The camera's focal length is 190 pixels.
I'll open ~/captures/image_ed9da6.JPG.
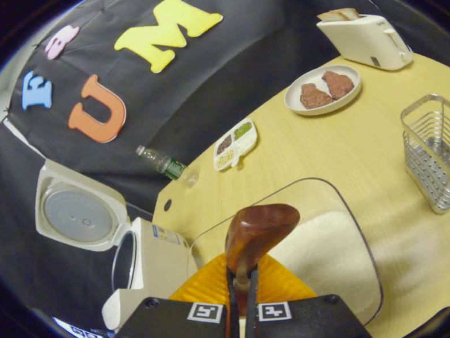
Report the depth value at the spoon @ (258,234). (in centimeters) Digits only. 7.5
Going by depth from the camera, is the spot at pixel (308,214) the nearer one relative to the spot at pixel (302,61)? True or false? true
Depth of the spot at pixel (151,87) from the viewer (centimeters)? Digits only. 60.8
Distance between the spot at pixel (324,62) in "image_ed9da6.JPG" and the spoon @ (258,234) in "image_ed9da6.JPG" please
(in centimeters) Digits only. 74.7
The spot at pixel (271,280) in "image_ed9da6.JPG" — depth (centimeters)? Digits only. 8.7
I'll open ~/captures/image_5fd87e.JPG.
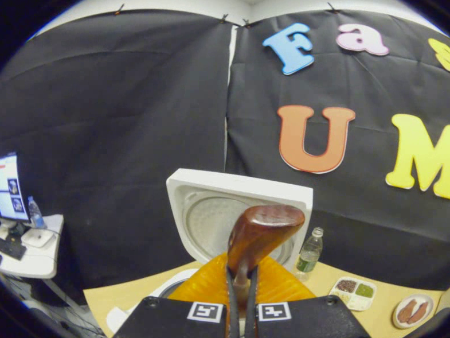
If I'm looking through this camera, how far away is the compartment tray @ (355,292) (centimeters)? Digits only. 32.0
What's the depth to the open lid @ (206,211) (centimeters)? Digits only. 27.3
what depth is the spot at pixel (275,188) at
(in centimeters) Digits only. 22.0
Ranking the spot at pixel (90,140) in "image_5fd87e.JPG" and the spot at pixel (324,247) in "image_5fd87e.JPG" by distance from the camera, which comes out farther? spot at pixel (90,140) in "image_5fd87e.JPG"
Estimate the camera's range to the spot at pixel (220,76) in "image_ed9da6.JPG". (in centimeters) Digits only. 58.3
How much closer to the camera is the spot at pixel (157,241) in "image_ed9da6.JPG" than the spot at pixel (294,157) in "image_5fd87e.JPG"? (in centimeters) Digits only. 40.1
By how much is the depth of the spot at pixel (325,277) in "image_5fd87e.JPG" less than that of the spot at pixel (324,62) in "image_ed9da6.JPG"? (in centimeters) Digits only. 6.7
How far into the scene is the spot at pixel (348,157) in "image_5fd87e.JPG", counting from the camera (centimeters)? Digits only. 55.7
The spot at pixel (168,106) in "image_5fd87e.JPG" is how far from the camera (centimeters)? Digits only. 85.4
